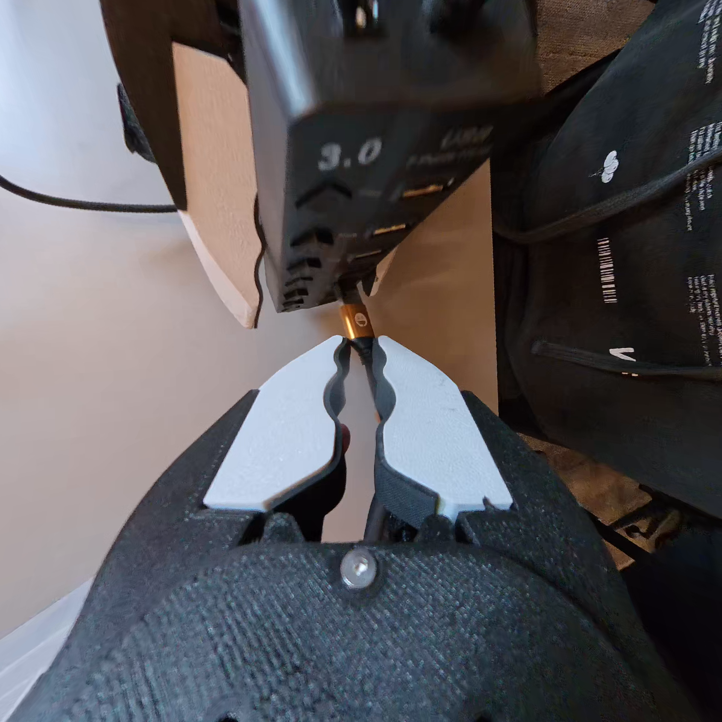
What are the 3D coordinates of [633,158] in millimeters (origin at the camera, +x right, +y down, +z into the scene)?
(176, -132, 196)

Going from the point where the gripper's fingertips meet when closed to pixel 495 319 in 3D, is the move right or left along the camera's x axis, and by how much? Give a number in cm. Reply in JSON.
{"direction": "right", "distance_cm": 13.3}

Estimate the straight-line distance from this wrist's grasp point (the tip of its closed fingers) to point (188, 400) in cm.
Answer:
15.1

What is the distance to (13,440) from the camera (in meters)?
0.192

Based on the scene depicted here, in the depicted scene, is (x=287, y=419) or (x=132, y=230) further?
(x=132, y=230)

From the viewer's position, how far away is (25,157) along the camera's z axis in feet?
0.557

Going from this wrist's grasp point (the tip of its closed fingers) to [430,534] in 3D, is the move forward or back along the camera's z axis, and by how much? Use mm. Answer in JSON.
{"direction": "back", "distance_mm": 87}

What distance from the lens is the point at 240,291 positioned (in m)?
0.121

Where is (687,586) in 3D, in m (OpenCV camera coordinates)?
(0.241, 0.166, 0.223)

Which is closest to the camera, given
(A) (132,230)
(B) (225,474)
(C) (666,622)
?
(B) (225,474)

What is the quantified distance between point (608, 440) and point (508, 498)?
24.7 cm

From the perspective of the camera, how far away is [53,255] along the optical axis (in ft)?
0.595

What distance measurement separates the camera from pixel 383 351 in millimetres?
114

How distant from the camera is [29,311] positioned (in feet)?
0.599

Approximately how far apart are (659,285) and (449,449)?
23.4cm

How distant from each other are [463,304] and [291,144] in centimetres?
25.4

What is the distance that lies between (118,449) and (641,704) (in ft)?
0.883

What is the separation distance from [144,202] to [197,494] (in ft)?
0.675

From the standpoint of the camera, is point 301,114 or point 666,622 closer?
point 301,114

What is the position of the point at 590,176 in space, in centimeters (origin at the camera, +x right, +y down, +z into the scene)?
(16.4, -13.1, 21.6)

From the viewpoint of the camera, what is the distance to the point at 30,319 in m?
0.184

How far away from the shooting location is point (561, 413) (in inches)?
10.67

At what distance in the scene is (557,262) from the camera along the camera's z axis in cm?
24.4

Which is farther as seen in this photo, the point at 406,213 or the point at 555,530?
the point at 406,213

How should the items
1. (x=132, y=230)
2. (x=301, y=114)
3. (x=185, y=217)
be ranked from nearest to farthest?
(x=301, y=114) < (x=185, y=217) < (x=132, y=230)

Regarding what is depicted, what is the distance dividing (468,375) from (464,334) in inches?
1.60

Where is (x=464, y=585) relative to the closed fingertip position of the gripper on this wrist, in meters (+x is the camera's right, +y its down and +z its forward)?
(0.017, 0.045, -0.096)
